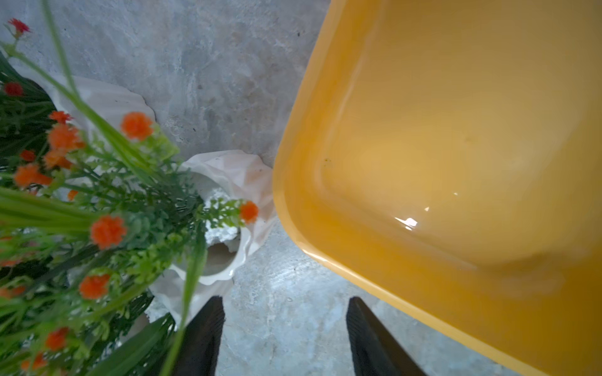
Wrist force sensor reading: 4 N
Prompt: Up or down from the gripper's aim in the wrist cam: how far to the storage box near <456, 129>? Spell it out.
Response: up: five centimetres

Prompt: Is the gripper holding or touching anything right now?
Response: No, the gripper's fingers are open with nothing between them.

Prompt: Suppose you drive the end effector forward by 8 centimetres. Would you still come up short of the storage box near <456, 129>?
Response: yes

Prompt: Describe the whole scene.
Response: The camera looks down at a mottled grey surface with a large yellow-orange plastic container on it. Beside the container are white pots and green plants with orange-red flowers. Two dark gripper fingers reach in from the bottom edge.

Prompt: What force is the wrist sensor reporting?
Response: 4 N

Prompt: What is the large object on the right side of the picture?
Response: It is a yellow-orange plastic tub or bin with rounded corners.

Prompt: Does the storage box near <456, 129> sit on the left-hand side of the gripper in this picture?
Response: no

